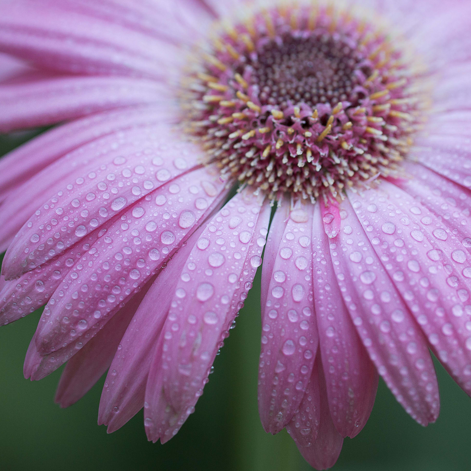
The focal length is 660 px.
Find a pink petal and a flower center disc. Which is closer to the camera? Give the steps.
Pink petal: pixel (204, 311), depth ≈ 7.1 cm
Flower center disc: pixel (302, 101), depth ≈ 9.6 cm
Compare the depths: 7.1 < 9.6
Closer: pink petal
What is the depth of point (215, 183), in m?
0.089
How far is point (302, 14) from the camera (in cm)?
11.2
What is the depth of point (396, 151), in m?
0.095
